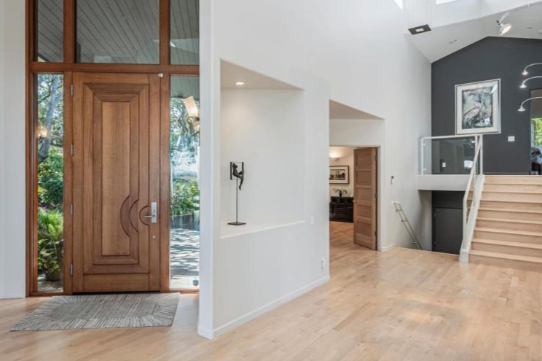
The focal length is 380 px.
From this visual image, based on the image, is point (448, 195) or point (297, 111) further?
point (448, 195)

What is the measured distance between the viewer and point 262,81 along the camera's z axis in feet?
14.4

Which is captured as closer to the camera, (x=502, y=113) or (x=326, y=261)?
(x=326, y=261)

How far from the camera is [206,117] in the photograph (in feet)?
11.5

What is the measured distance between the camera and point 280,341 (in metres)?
3.49

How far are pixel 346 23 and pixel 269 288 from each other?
4433 mm

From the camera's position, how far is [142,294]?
4559 mm

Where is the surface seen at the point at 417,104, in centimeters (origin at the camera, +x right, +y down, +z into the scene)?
(380, -201, 1050)

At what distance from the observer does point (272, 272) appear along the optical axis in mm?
4354

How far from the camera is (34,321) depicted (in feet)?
12.1

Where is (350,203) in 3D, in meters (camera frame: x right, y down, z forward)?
(2.65, 0.80, 13.49)

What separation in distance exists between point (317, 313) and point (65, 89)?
12.9 feet

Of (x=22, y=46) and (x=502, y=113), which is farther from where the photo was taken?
(x=502, y=113)

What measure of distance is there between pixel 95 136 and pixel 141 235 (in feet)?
4.38

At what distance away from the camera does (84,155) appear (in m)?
4.44

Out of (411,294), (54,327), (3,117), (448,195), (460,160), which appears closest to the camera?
(54,327)

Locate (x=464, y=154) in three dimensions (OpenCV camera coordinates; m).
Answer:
(4.40, -0.61, 9.29)

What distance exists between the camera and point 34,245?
14.3 ft

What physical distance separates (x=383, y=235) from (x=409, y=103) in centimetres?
366

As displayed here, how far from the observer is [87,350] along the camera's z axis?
3.14 metres

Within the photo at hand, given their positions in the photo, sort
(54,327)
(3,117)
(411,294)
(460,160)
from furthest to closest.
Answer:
(460,160), (411,294), (3,117), (54,327)

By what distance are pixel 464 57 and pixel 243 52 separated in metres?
9.62

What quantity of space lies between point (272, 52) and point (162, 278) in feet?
9.85
